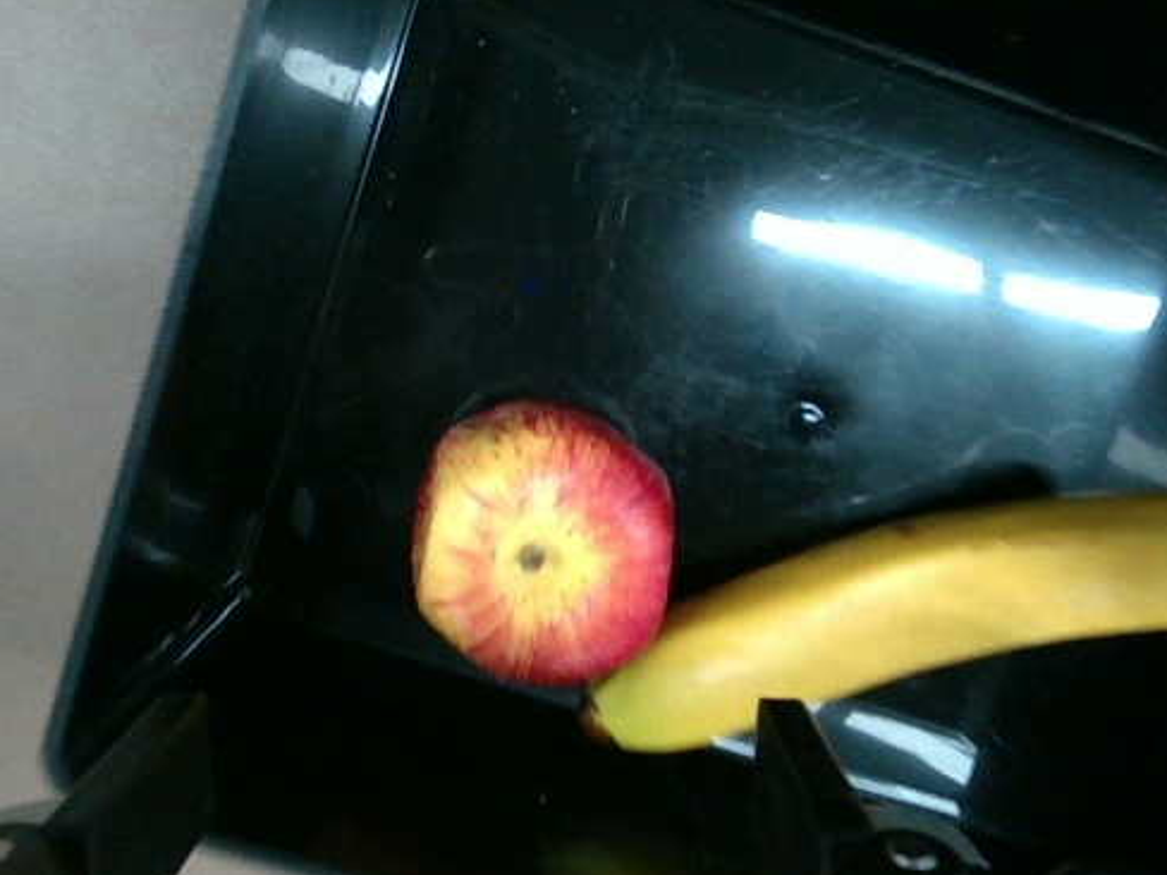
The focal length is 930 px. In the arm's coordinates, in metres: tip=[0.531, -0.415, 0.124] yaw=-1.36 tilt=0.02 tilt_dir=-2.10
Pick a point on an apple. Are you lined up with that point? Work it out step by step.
Apple: pixel (539, 543)
Spot straight below the gripper: (493, 635)
Gap right in the picture ≈ 0.011 m
Gap up in the picture ≈ 0.023 m
Picture right, in the arm's axes = (cos(yaw), sin(yaw)) = (cos(-1.36), sin(-1.36)) = (0.209, -0.978)
Picture up, in the arm's axes = (-sin(yaw), cos(yaw)) = (0.978, 0.209)
Move = gap right * picture right + gap up * picture up = 0.011 * (0.209, -0.978) + 0.023 * (0.978, 0.209) = (0.025, -0.006) m
Target = tip + move = (0.531, -0.415) + (0.025, -0.006) = (0.556, -0.421) m
Length of the move = sqrt(0.025^2 + (-0.006)^2) = 0.026 m
Lined up (within 0.02 m)? 0.026 >= 0.02, so no
